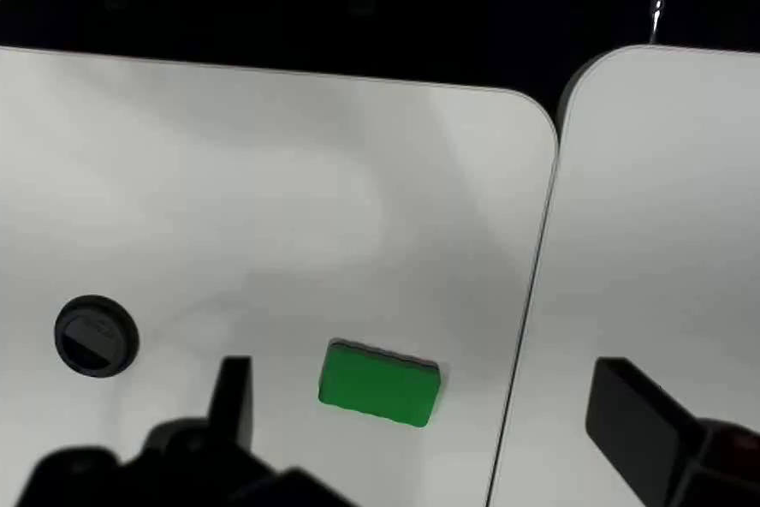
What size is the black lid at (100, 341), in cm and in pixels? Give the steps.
Real size ≈ 7.9 cm
Opposite edges: (65, 306), (126, 367)
Size in pixels = √((126 − 65)² + (367 − 306)²) = 86 px
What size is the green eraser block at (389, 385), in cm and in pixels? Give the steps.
Real size ≈ 10.6 cm
Opposite edges: (323, 369), (436, 397)
Size in pixels = √((436 − 323)² + (397 − 369)²) = 116 px
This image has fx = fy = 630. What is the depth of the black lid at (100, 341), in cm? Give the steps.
Depth = focal length × real size / size in pixels = 630 × 7.9 / 86 = 57.9 cm
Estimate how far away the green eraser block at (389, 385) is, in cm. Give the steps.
Depth = focal length × real size / size in pixels = 630 × 10.6 / 116 = 57.6 cm
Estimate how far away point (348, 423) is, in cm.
60.5
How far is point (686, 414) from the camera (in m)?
0.129
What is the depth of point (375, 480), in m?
0.621
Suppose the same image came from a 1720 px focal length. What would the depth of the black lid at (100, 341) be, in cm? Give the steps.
Depth = focal length × real size / size in pixels = 1720 × 7.9 / 86 = 158.0 cm
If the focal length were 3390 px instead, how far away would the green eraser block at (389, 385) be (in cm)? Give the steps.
Depth = focal length × real size / size in pixels = 3390 × 10.6 / 116 = 309.8 cm
